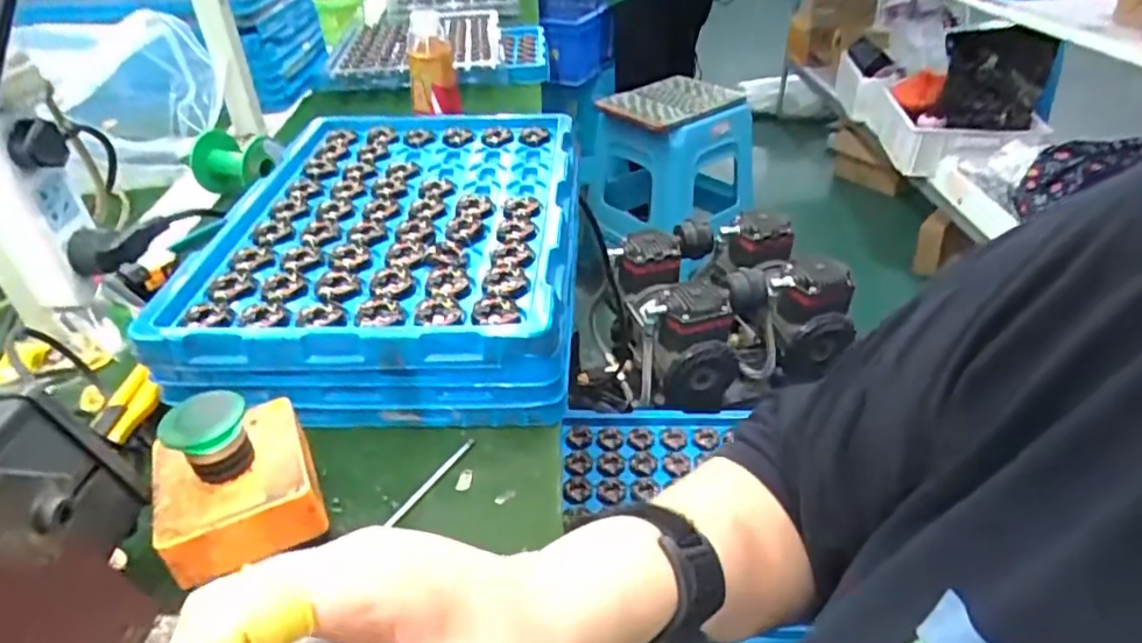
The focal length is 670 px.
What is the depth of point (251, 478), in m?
0.308
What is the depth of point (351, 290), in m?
0.547
